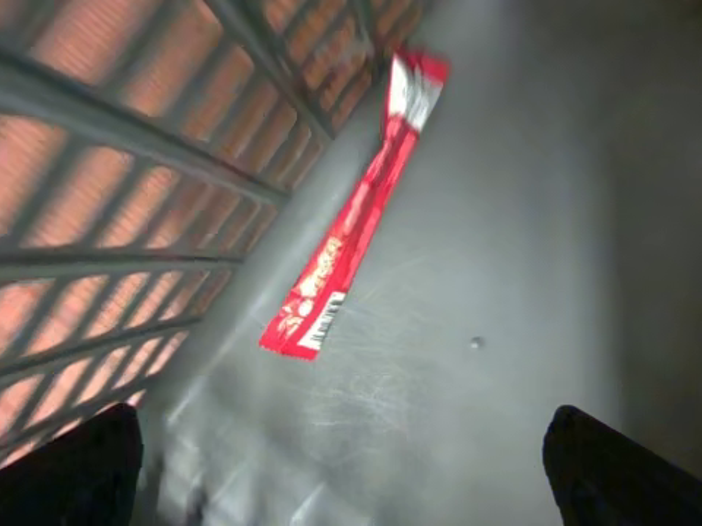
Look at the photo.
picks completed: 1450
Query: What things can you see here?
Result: A slim packet, a grey surface, a slatted grid, gripper tips
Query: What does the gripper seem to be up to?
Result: It seems to be reaching down to pick up the slim packet.
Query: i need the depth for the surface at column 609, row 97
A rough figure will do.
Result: 22 centimetres
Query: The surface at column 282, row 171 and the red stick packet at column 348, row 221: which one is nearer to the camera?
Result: the surface at column 282, row 171
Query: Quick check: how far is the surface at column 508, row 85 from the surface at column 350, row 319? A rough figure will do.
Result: 14 centimetres
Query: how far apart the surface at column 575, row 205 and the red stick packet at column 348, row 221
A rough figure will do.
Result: 11 centimetres
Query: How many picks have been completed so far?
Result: So far, 1450 picks have been completed.
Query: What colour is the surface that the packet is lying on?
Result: The surface is grey.
